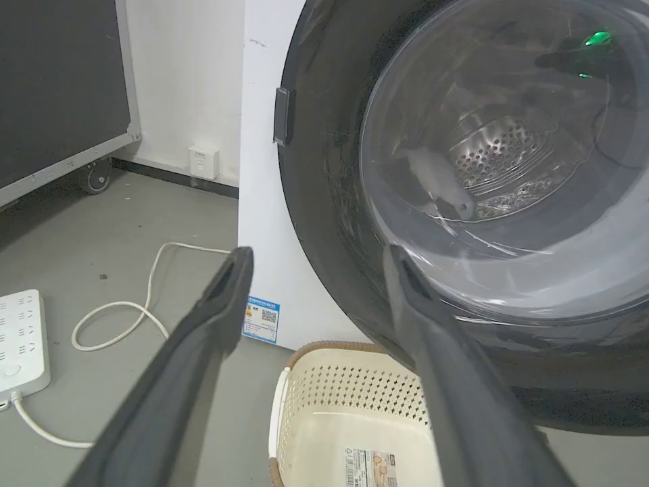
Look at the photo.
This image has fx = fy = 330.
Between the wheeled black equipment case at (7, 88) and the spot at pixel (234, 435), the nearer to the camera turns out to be the spot at pixel (234, 435).
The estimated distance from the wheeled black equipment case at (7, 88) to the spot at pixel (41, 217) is 41 cm.
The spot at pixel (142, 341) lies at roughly 65 cm from the camera.
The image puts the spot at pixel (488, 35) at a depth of 33 cm.
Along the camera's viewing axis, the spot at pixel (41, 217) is 93 cm out.
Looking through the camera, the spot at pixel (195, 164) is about 110 cm away.
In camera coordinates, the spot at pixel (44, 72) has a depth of 72 cm.
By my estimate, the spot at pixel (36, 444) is 48 cm from the camera.
